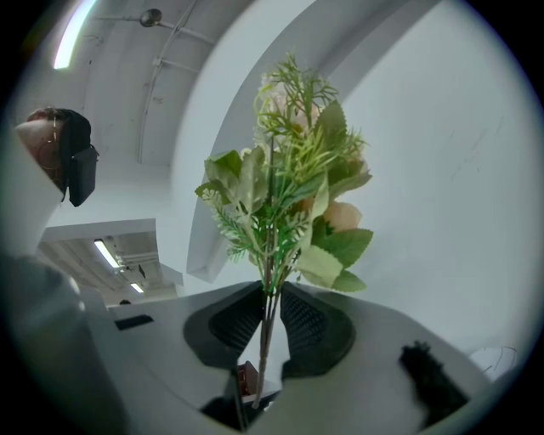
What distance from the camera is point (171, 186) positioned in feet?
4.027

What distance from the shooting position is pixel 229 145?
1.104ft

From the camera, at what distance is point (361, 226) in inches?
8.95

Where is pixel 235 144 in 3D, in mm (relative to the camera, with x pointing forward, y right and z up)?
(344, -109, 220)

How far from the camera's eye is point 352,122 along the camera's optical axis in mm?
215

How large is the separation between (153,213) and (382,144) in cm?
170.1

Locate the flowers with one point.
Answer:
(284, 204)

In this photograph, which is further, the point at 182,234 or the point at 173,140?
the point at 173,140

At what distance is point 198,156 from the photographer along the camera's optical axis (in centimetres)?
41.7

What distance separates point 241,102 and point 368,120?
0.976 feet

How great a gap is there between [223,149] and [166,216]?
114.8 centimetres

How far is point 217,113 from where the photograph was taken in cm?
30.6

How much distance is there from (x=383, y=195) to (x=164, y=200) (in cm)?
179.1

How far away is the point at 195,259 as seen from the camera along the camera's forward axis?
75.1 cm

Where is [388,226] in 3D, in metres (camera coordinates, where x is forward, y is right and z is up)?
(0.191, 0.218, -0.017)

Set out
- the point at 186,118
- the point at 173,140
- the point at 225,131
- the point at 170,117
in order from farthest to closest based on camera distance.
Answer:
1. the point at 173,140
2. the point at 170,117
3. the point at 186,118
4. the point at 225,131

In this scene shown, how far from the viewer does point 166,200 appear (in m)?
1.224
